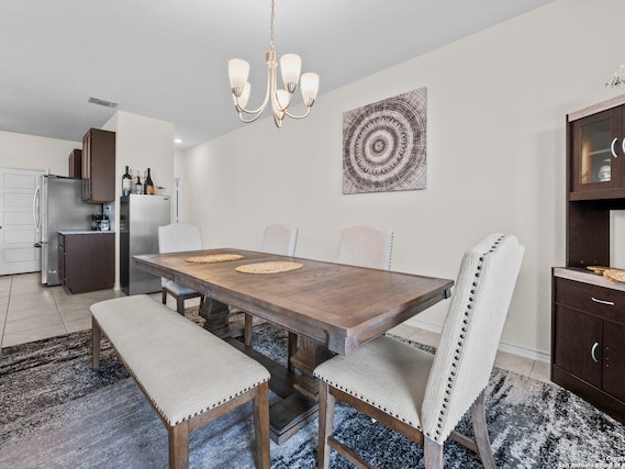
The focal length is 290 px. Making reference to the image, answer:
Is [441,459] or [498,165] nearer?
[441,459]

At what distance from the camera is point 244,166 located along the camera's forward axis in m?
4.98

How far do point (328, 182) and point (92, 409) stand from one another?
3018 millimetres

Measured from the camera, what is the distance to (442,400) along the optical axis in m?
0.89

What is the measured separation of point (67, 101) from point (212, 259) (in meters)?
3.58

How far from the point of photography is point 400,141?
302cm

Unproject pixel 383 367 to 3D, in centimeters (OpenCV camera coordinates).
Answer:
(29, 54, 120)

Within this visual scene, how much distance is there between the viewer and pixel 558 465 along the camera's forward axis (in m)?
1.31

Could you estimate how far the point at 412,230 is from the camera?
298cm

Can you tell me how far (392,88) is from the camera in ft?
10.2

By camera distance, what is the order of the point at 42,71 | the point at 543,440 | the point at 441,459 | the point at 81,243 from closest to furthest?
the point at 441,459, the point at 543,440, the point at 42,71, the point at 81,243

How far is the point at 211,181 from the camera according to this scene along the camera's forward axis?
5793 mm

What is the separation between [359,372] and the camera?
1158mm

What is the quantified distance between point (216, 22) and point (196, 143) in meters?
4.06

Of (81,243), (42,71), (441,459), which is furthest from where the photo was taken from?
(81,243)

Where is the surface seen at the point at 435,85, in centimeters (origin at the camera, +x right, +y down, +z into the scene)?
(115, -140, 281)

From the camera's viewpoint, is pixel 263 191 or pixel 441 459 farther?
pixel 263 191

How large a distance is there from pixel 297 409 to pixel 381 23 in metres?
2.84

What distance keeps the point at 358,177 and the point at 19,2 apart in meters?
3.16

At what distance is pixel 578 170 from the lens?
1925 millimetres

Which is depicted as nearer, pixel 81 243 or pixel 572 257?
pixel 572 257

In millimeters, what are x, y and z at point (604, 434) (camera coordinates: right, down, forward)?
(1447, 993, 1517)

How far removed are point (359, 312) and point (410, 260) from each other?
214 cm
